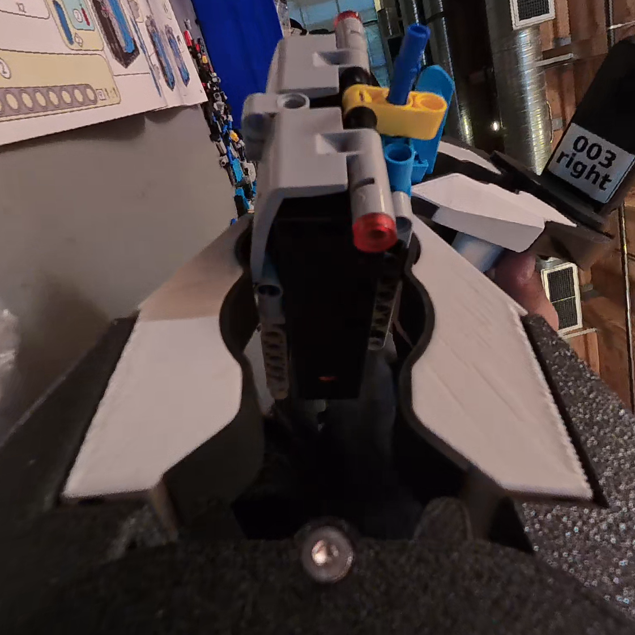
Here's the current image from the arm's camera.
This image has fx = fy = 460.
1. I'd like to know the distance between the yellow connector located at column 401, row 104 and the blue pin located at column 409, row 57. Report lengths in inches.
approximately 0.4 in
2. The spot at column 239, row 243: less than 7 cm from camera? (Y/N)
N
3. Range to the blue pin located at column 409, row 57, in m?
approximately 0.087 m
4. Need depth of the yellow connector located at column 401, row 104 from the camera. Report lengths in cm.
approximately 9.6 cm
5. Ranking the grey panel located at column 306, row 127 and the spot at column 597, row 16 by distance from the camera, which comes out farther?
the spot at column 597, row 16
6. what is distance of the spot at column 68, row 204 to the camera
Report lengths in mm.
approximately 161 mm
